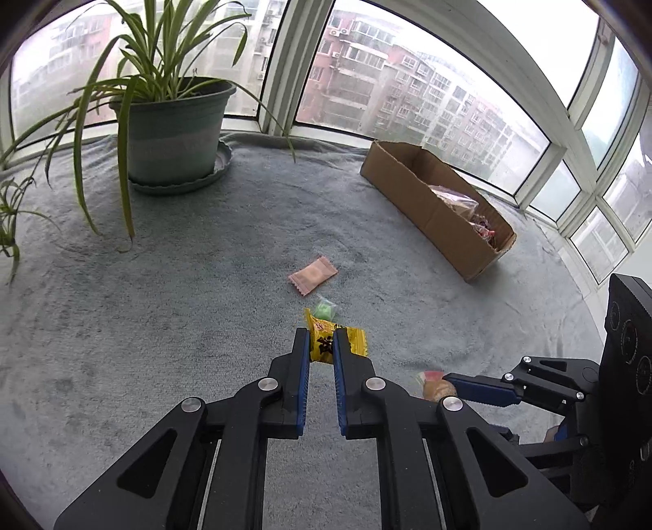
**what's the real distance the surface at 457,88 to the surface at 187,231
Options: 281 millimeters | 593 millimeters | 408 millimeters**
593 millimeters

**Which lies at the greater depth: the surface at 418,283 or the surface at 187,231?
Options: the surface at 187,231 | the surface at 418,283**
the surface at 418,283

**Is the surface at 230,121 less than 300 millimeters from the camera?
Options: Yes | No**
No

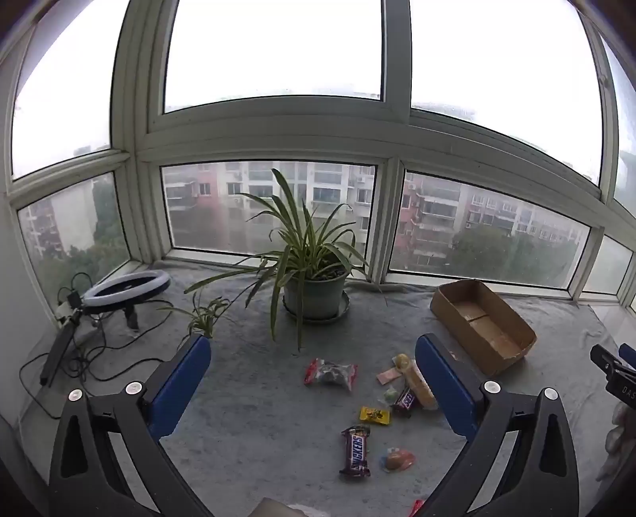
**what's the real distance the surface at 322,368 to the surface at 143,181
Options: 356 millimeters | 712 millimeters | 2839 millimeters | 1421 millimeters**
712 millimeters

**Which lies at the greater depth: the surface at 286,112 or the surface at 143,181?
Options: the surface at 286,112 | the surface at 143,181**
the surface at 143,181

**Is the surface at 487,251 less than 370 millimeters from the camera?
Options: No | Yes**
No

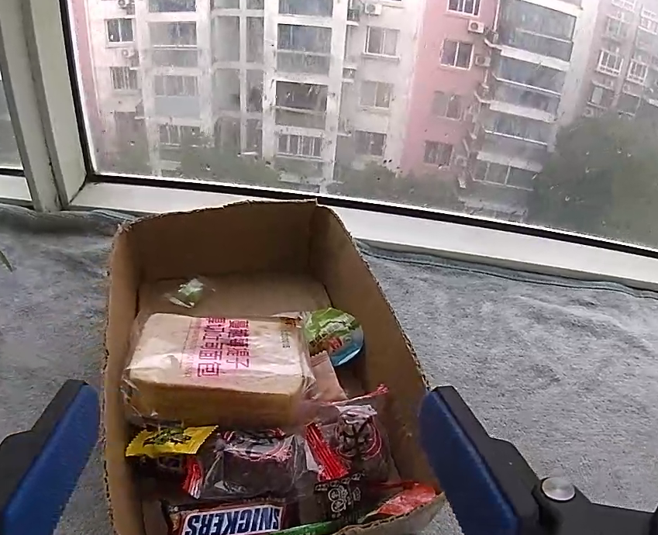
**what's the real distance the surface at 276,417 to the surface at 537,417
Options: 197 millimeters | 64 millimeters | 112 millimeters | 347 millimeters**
197 millimeters

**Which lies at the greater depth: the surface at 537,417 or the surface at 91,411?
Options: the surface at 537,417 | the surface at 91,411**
the surface at 537,417

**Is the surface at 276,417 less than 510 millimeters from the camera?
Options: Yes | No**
Yes

